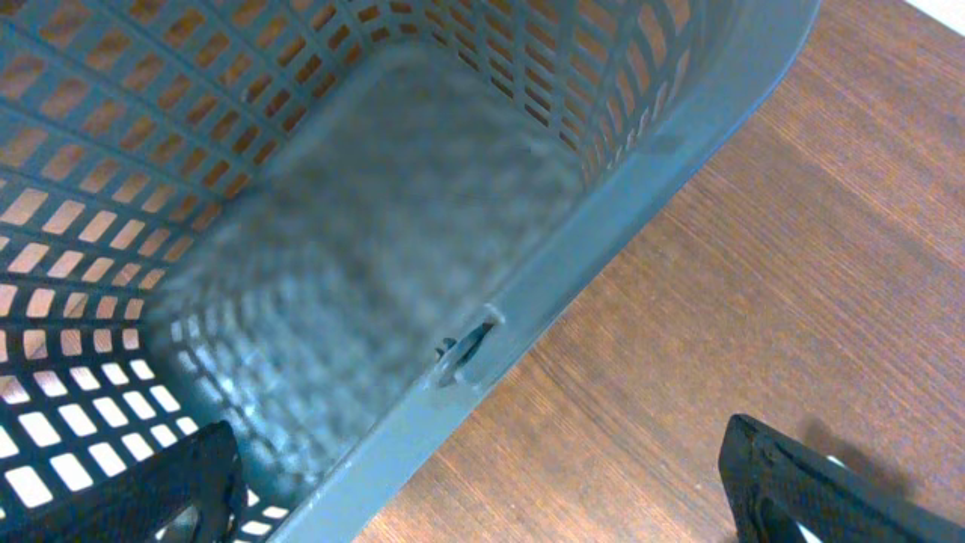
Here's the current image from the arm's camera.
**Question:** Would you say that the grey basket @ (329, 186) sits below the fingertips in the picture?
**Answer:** no

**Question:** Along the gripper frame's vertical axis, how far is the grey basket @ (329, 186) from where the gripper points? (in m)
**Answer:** 0.044 m down

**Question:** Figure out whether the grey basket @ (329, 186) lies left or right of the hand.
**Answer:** left

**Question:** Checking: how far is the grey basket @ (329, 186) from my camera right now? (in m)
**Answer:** 0.411 m

